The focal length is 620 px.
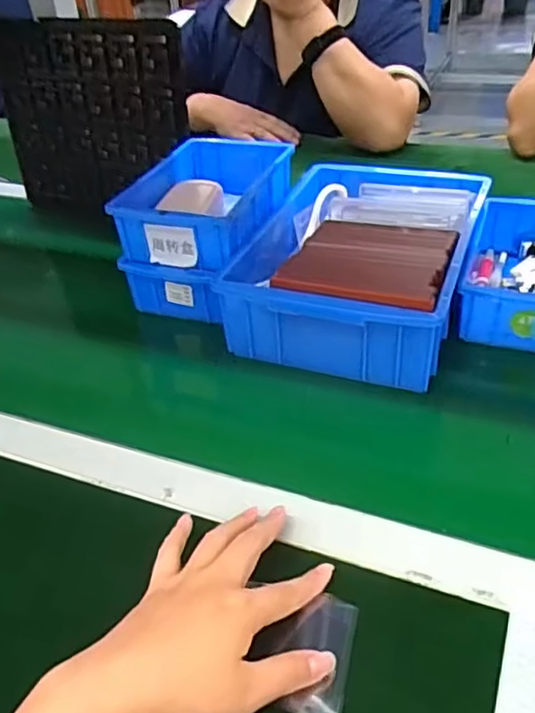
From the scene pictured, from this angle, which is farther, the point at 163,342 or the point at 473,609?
the point at 163,342

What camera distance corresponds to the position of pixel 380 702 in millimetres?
341

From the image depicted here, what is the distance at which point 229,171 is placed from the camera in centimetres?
76.4

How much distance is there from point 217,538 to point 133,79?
58.7 centimetres

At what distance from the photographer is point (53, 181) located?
0.896 meters

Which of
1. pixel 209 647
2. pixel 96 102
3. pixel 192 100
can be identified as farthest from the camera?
pixel 192 100

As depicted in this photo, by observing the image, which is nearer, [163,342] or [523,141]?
[163,342]

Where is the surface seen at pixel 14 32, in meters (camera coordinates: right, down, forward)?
(-0.327, -0.420, 0.806)

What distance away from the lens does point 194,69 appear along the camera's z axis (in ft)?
3.710

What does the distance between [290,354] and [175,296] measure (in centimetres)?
14.6

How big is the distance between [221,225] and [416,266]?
0.605 feet

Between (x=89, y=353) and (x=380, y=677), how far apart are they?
0.828 meters

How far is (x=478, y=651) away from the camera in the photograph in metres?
0.358

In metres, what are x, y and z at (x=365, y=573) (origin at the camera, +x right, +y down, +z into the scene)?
(0.063, 0.140, 0.403)

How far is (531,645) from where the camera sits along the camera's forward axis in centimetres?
35.8

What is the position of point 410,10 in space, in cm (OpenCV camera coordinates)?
(23.2, -56.0, 101.5)

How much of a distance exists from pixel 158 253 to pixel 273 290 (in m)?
0.142

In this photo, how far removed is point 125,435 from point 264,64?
718mm

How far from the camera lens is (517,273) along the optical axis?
0.629m

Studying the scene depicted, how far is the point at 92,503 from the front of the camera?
0.750m

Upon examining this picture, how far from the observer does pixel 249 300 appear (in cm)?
55.7

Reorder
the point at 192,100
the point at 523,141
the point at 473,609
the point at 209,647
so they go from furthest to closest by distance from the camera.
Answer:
1. the point at 192,100
2. the point at 523,141
3. the point at 473,609
4. the point at 209,647

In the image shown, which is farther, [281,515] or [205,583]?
[281,515]
